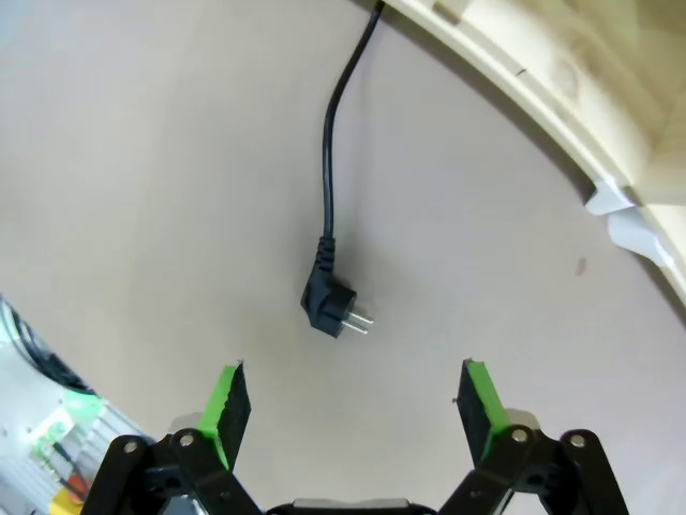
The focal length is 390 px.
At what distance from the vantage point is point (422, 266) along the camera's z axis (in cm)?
29.0

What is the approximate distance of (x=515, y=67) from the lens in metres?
0.210

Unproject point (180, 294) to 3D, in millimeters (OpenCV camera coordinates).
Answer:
(-129, 23, 288)

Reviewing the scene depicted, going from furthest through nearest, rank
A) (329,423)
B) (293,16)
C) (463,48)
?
(329,423) → (293,16) → (463,48)

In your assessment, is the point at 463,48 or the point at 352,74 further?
the point at 352,74

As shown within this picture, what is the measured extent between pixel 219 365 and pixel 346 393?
106mm

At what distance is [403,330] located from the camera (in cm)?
29.6

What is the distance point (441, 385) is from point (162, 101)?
32.5cm

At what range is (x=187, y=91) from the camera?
268mm

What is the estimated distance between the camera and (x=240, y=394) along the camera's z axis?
0.130m

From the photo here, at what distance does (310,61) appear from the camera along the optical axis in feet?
0.881

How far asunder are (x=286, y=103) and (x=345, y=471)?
1.019 feet

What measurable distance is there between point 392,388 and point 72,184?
1.067ft

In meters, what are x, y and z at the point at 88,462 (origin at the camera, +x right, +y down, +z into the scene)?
(-0.406, 0.314, 0.463)

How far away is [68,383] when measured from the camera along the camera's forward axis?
41.0cm

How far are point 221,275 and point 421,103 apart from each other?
202mm

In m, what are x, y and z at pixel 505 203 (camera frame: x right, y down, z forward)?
(0.127, -0.049, 0.285)

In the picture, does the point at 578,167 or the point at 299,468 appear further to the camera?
the point at 299,468

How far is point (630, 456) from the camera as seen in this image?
12.87 inches

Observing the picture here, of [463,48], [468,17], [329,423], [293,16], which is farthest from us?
[329,423]

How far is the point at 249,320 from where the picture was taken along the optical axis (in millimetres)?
292

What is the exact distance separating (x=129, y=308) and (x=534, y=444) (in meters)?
0.305

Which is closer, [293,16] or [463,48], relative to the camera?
[463,48]
